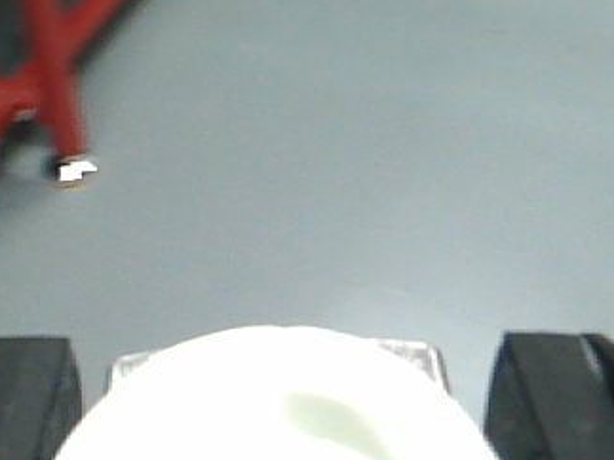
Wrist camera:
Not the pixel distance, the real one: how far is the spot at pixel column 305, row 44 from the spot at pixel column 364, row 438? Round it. My estimate is 1.7 m.
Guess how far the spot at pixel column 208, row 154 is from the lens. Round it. I'd estimate 1.6 m.
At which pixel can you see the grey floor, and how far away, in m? column 531, row 44, 1.8 m
